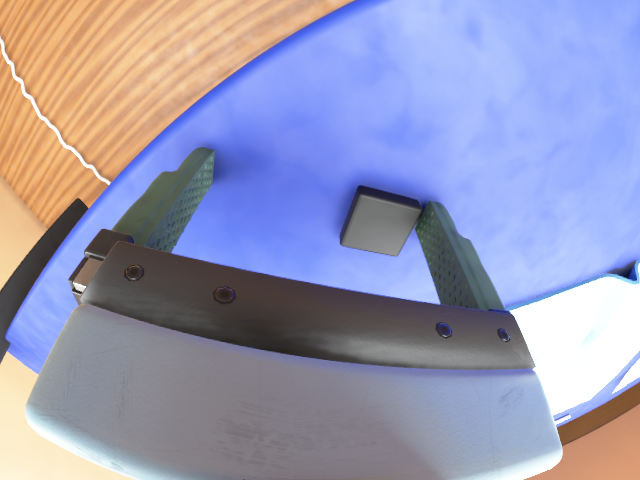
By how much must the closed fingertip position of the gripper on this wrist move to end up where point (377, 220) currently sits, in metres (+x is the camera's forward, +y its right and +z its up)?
(0.001, 0.028, -0.015)

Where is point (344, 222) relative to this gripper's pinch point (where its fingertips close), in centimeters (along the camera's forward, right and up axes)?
(1.1, 1.2, -1.6)

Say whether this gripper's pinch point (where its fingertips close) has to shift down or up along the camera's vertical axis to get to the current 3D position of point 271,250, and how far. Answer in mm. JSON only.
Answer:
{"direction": "down", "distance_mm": 31}

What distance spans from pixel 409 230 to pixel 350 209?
0.109 ft

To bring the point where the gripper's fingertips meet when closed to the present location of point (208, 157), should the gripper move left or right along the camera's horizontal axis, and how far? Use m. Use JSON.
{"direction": "left", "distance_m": 0.052}

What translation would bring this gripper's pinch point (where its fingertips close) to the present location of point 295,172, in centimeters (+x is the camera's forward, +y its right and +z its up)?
(-0.5, -1.3, 0.8)

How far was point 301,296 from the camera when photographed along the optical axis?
64 millimetres

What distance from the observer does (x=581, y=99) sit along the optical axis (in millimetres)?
109

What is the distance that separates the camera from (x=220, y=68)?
76.6cm

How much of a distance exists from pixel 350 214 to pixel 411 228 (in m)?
0.033

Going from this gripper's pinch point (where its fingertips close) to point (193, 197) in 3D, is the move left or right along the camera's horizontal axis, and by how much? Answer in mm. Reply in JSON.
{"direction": "left", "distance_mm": 54}

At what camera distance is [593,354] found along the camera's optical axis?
30.6 centimetres

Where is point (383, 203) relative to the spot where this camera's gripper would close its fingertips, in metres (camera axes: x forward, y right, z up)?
(-0.006, 0.030, -0.007)

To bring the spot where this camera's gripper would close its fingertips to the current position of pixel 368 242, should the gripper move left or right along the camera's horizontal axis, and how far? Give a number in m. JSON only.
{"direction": "right", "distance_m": 0.025}

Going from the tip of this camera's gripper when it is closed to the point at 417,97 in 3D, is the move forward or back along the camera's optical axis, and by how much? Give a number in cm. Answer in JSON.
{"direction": "back", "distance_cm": 3.0}

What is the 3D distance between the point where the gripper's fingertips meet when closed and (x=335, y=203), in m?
0.012

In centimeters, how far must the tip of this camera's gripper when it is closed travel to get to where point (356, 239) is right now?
3.2

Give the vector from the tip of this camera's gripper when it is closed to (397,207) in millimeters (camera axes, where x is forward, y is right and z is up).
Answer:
(-4, 37, -9)

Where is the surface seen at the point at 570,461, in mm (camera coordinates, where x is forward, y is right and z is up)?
(678, 992, -877)

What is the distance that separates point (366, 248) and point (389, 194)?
3.3cm
